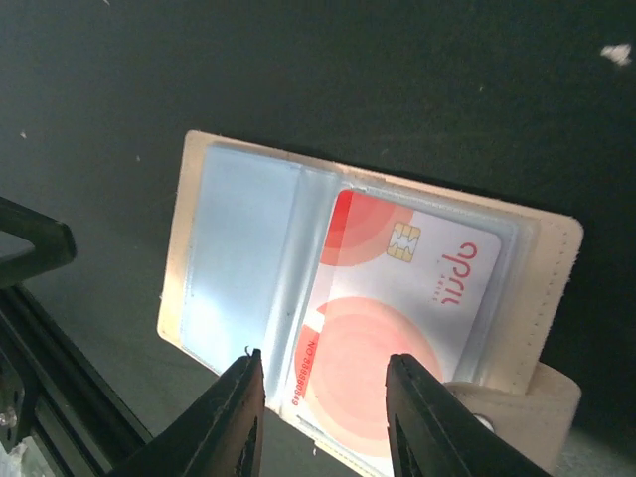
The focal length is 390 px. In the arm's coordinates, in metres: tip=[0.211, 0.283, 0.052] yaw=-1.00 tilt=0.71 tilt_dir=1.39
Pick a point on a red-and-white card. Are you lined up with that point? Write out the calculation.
Red-and-white card: at (397, 298)
Where the gripper would land, going straight down: (385, 342)
Error right in the picture: about 0.004 m
Error up in the picture: about 0.014 m
Picture right, in the arm's axes = (cos(yaw), sin(yaw)) = (cos(-1.00), sin(-1.00)) = (0.540, -0.841)
Picture up, in the arm's axes = (-sin(yaw), cos(yaw)) = (0.841, 0.540)
Move = error right * picture right + error up * picture up = 0.004 * (0.540, -0.841) + 0.014 * (0.841, 0.540) = (0.014, 0.004) m
Goal = tip + move = (0.211, 0.283) + (0.014, 0.004) = (0.225, 0.287) m
Distance to move = sqrt(0.014^2 + 0.004^2) = 0.015 m
Lined up (within 0.02 m)? 0.015 < 0.02, so yes
